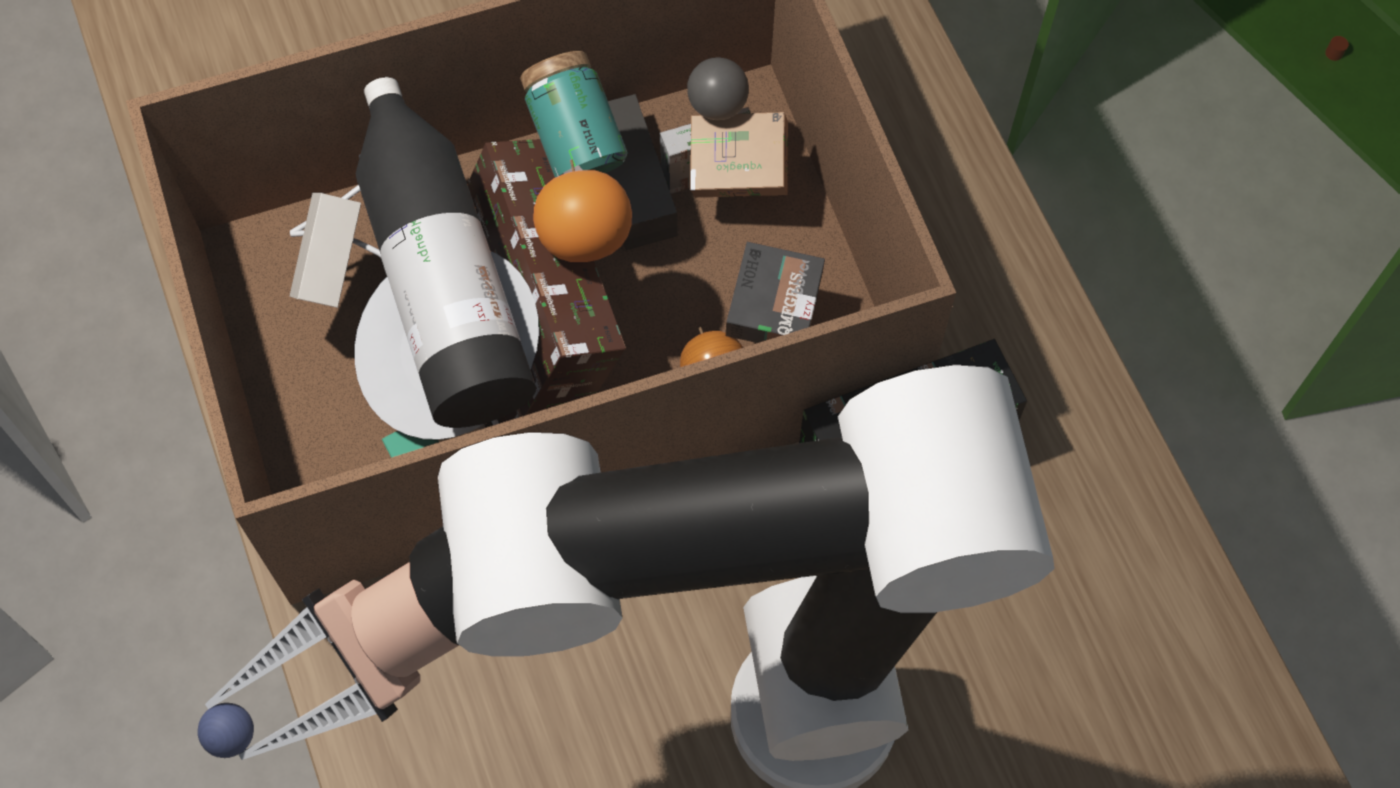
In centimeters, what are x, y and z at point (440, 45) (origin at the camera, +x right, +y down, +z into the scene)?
(-23.0, -30.9, 167.4)

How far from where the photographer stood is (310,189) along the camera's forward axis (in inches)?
71.15

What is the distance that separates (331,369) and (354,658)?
1.639ft

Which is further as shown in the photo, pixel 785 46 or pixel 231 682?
pixel 785 46

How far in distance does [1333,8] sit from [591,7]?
5.632 ft

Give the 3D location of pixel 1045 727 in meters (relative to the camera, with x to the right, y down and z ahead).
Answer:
(0.296, 0.285, 1.617)

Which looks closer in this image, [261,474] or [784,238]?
[261,474]

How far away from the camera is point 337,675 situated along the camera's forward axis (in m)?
1.633

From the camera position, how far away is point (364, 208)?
181.7 centimetres

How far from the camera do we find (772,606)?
4.794ft

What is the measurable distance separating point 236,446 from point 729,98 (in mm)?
537

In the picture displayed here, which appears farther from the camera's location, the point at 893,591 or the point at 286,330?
the point at 286,330

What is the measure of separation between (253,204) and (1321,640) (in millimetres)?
1586

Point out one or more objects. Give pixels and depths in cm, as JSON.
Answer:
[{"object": "ball", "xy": [225, 730], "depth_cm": 135.1}]

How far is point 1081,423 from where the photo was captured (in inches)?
68.21

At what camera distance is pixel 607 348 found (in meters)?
1.590

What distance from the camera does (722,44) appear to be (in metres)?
1.824

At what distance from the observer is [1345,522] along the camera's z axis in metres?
2.656
